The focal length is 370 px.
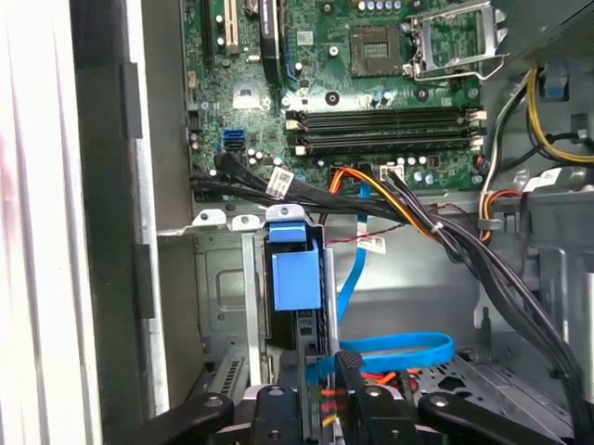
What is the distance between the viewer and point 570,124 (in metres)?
0.318

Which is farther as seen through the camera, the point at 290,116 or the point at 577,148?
the point at 577,148

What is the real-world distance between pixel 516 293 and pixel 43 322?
265 millimetres

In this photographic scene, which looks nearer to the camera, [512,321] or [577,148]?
[512,321]

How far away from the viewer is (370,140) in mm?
293

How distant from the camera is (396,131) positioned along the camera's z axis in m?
0.301

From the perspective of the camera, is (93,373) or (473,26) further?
(473,26)

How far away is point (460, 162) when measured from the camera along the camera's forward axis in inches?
12.16

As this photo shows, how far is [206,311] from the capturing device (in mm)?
319

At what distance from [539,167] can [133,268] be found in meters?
0.329

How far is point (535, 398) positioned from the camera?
0.810 feet

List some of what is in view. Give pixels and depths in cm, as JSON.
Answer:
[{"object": "motherboard", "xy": [371, 83], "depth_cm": 30.6}]

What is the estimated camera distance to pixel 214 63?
0.990ft

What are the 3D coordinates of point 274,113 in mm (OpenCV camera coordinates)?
(-17, -94, 305)

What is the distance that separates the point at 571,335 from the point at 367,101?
21.8 centimetres

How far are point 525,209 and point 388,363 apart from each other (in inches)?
6.14

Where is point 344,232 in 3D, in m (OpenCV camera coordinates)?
(0.043, 0.005, 0.318)

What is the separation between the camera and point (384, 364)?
16.7 cm
